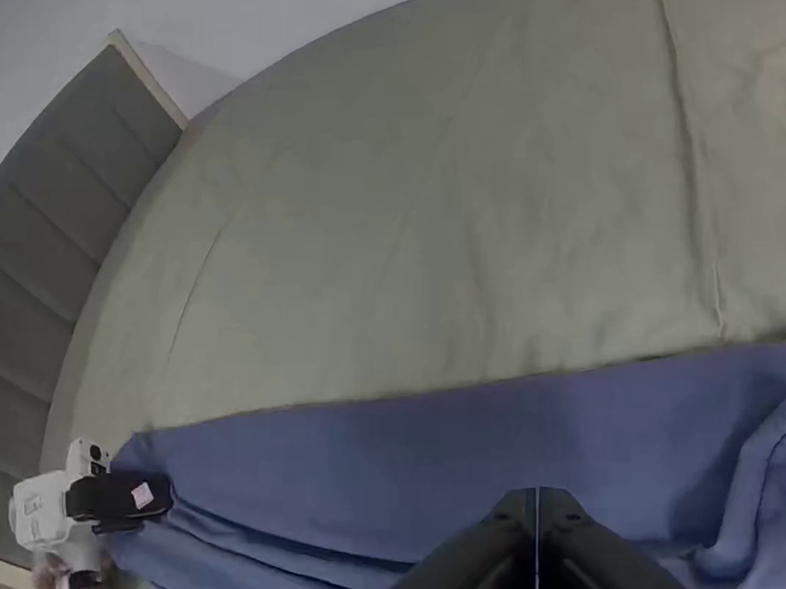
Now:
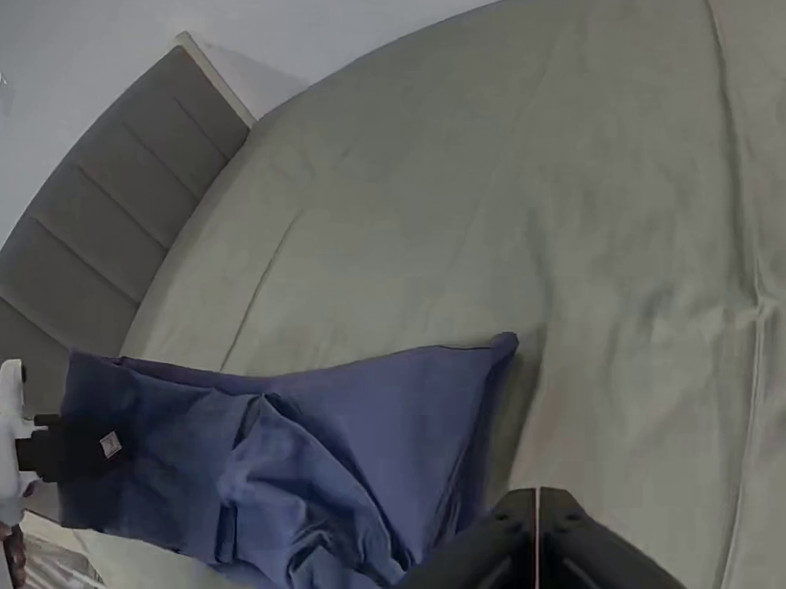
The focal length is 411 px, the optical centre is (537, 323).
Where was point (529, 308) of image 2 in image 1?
[468, 328]
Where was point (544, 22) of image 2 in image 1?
[485, 14]
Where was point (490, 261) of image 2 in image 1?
[426, 275]
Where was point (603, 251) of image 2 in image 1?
[548, 263]
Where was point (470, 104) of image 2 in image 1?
[406, 101]
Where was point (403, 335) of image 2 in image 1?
[336, 360]
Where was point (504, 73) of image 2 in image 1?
[441, 67]
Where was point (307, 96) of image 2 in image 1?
[240, 94]
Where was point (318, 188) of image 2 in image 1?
[247, 195]
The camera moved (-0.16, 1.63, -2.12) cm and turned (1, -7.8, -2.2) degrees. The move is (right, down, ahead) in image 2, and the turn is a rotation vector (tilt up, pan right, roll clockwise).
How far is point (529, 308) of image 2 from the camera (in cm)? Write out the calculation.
In image 1: (468, 328)
Lens distortion: small
Corrected for the turn = (468, 328) rotated by (-1, 7.8, 2.2) degrees = (524, 334)
Shift in y = 334 - 308 = 26 px
Pixels from centre = 334 - 323 = 11 px
Depth = (focal length × move down - pixels from centre × move ahead) / shift = (411 × 1.63 - 11 × (-2.12)) / 26 = (669.93 - (-23.32)) / 26 = 693.25 / 26 = 26.7 cm
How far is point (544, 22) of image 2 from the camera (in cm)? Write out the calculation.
In image 1: (485, 14)
Lens distortion: too large to triangulate
Estimated depth ≈ 55.8 cm
